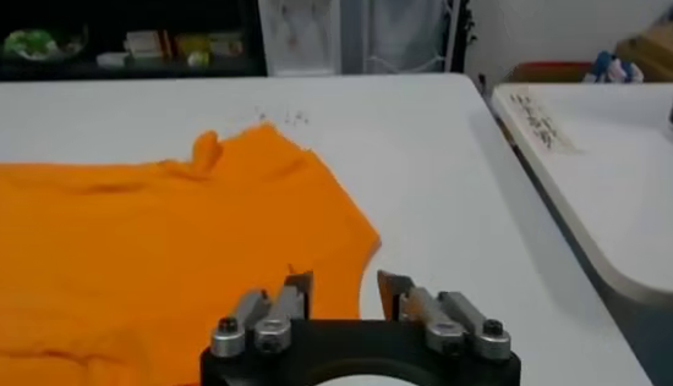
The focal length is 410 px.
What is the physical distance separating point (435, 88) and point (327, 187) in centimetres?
31.4

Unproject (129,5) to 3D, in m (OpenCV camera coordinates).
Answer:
(-0.933, -0.843, 1.783)

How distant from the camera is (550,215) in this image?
41.5 cm

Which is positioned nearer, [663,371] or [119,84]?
[663,371]

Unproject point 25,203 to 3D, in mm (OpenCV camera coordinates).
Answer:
(-354, 12, 449)

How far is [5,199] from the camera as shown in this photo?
0.457 m

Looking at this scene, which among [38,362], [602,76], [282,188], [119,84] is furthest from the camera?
[602,76]

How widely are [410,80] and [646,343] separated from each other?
19.72 inches

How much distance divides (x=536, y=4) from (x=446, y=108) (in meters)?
1.509

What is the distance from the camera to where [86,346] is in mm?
305

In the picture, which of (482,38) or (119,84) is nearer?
(119,84)

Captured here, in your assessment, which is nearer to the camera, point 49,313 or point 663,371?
point 663,371

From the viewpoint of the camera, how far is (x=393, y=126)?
0.569m

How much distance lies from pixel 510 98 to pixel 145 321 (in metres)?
0.497

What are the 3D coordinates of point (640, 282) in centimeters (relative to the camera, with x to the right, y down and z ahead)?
(22.0, 6.5, 29.7)

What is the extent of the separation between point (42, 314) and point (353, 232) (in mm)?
278

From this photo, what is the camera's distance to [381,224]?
414 millimetres

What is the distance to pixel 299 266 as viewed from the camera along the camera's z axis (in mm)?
369

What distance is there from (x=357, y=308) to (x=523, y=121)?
311 millimetres

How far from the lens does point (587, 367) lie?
11.39 inches

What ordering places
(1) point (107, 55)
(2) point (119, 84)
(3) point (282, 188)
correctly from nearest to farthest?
1. (3) point (282, 188)
2. (2) point (119, 84)
3. (1) point (107, 55)

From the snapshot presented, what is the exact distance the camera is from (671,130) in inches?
18.29

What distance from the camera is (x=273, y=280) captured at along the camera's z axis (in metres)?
0.357
